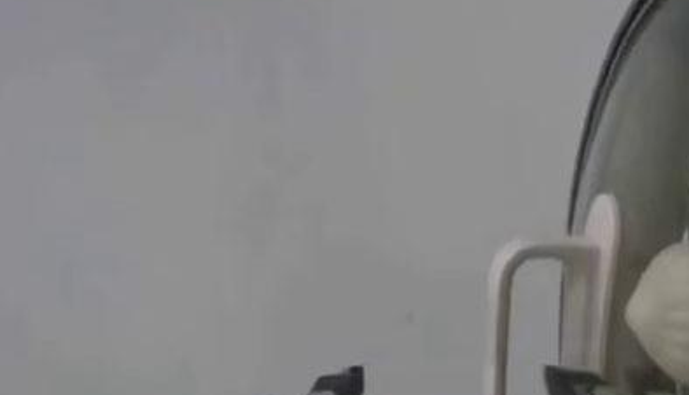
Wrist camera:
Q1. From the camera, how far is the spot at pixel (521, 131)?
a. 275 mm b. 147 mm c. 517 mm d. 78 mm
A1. c. 517 mm

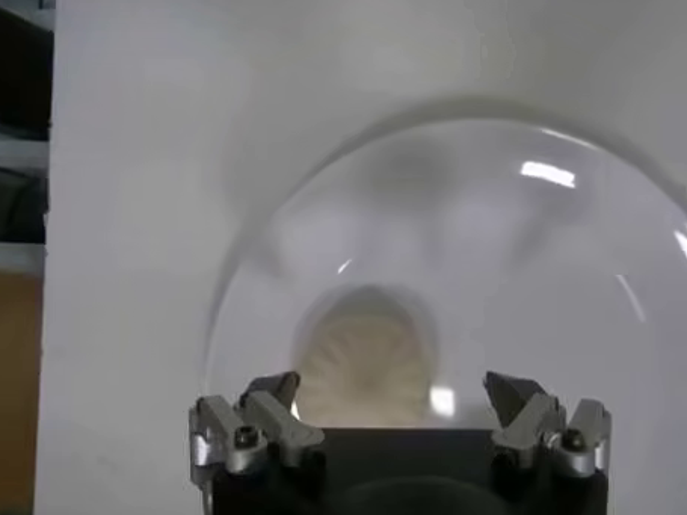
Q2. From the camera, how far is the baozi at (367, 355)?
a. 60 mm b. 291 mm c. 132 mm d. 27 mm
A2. b. 291 mm

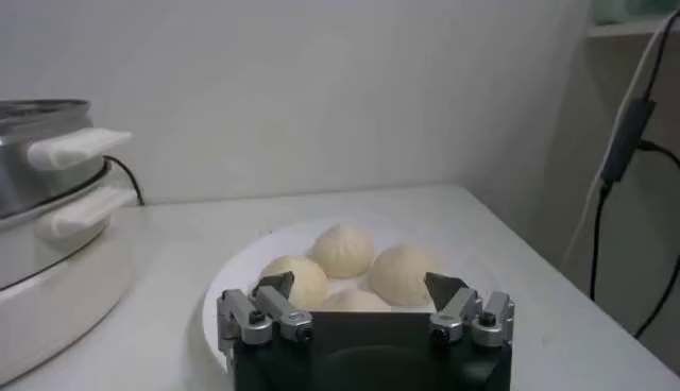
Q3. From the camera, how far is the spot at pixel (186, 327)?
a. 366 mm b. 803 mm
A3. a. 366 mm

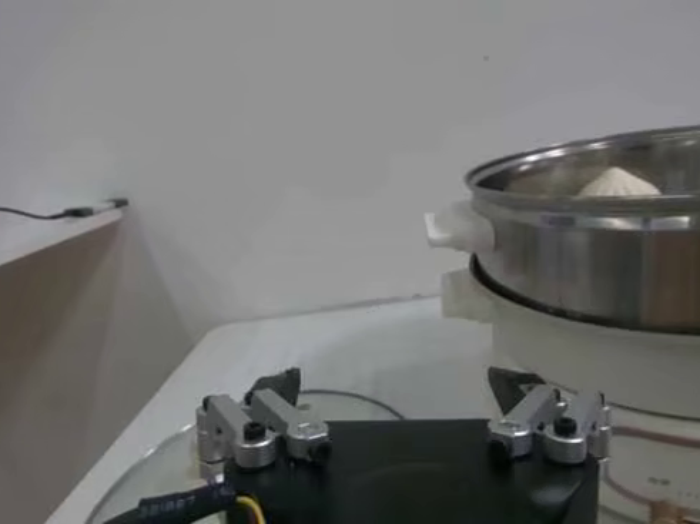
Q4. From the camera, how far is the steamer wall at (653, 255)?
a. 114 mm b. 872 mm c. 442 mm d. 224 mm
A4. d. 224 mm

